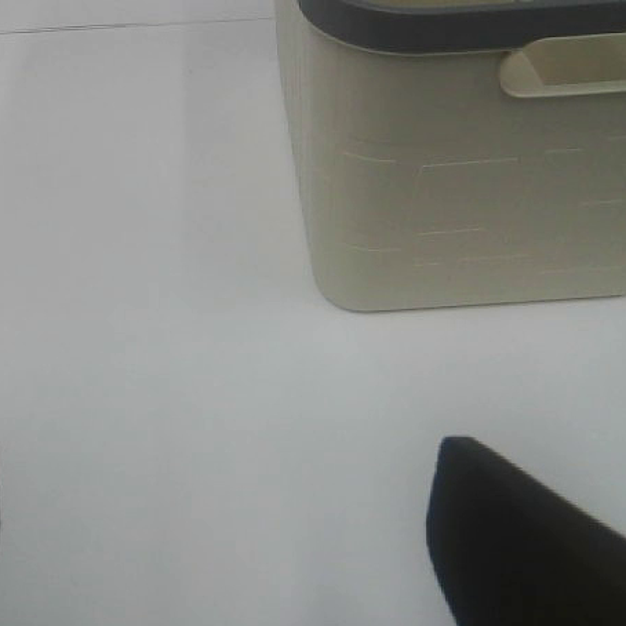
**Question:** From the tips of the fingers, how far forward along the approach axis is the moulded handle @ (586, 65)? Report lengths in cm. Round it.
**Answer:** I'd say 22 cm.

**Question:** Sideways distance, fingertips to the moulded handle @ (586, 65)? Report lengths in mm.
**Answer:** Looks like 167 mm right.

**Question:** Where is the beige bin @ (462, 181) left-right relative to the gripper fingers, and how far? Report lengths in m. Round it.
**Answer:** 0.13 m right or so.

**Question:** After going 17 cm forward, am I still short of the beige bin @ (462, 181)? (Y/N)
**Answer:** Y

